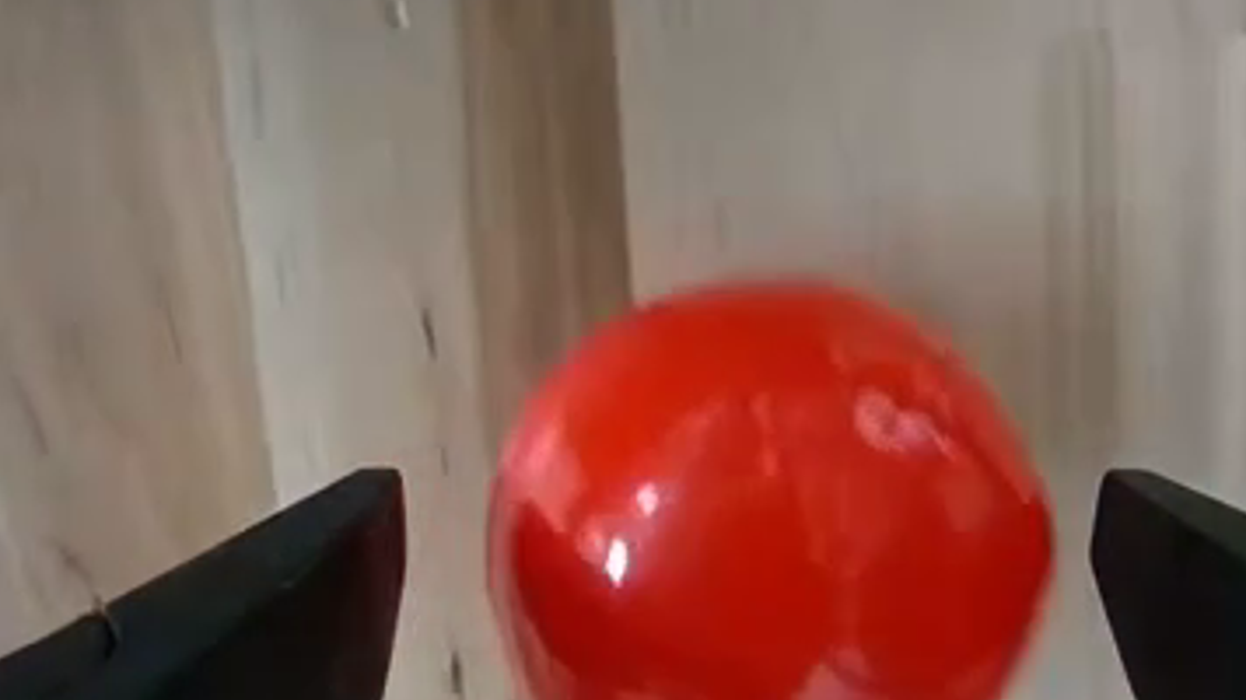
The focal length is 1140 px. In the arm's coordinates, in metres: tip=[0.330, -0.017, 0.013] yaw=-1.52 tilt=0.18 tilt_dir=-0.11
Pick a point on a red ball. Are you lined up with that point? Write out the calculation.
Red ball: pixel (768, 554)
Where the gripper would land: (777, 530)
Gap right in the image ≈ -0.002 m
Gap up in the image ≈ 0.003 m
Image right, in the arm's axes = (cos(yaw), sin(yaw)) = (cos(-1.52), sin(-1.52)) = (0.051, -0.999)
Image up, in the arm's axes = (-sin(yaw), cos(yaw)) = (0.999, 0.051)
Move = gap right × image right + gap up × image up = -0.002 × (0.051, -0.999) + 0.003 × (0.999, 0.051) = (0.003, 0.002) m
Target = tip + move = (0.330, -0.017) + (0.003, 0.002) = (0.333, -0.015) m
Length of the move = √(0.003² + 0.002²) = 0.004 m
Lined up (within 0.02 m)? 0.004 < 0.02, so yes
